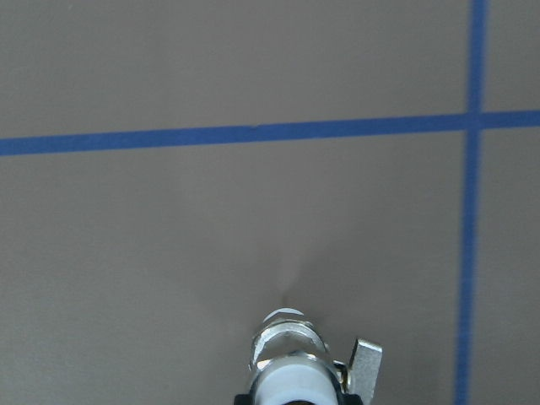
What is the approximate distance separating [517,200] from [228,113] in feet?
0.632

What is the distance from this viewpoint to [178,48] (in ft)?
0.758

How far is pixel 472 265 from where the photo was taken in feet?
0.844

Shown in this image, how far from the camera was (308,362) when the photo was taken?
164 mm

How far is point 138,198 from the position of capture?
24.4cm

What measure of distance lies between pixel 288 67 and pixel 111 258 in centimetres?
16.2

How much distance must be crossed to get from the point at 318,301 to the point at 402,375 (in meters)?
0.080

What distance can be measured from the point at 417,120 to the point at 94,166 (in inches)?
7.89

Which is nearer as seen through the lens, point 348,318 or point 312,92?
point 312,92

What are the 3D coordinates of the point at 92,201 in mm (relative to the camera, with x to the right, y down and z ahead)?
(-111, -2, 244)

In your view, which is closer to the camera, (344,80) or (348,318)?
(344,80)

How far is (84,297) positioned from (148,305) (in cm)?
4.1

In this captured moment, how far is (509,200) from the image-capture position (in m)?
0.251

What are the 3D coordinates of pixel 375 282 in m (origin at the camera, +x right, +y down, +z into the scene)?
(0.070, 0.051, 0.257)

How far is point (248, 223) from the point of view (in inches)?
9.79

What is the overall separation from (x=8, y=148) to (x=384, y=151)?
9.06 inches

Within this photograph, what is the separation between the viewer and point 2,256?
24.8cm

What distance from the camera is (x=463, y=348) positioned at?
266mm

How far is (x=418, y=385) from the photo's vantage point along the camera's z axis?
0.885 ft

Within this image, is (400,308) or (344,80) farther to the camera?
(400,308)

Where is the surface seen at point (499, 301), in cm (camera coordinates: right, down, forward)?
(15.4, 6.6, 26.2)
